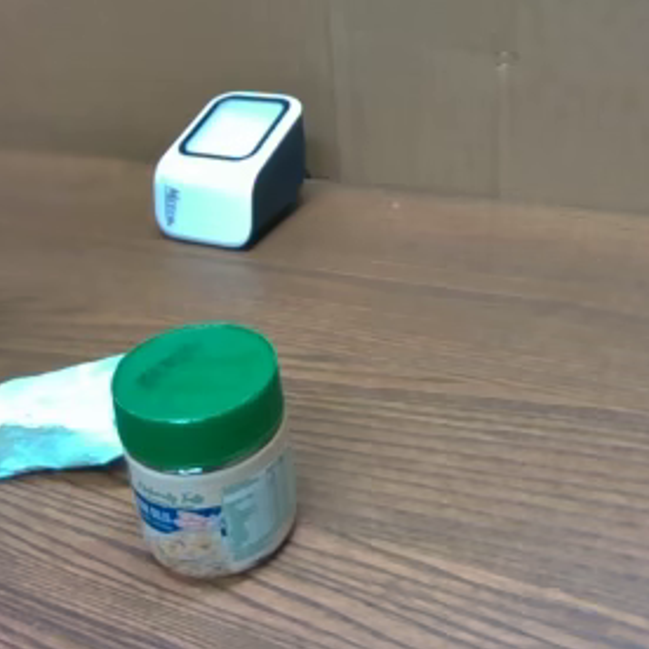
* **the green-lidded jar @ x=196, y=386 distance from lens (inches):** 11.5
* **the green-lidded jar @ x=196, y=386 major axis length (inches):** 3.9
* **true width of the green-lidded jar @ x=196, y=386 (inches):** 2.3
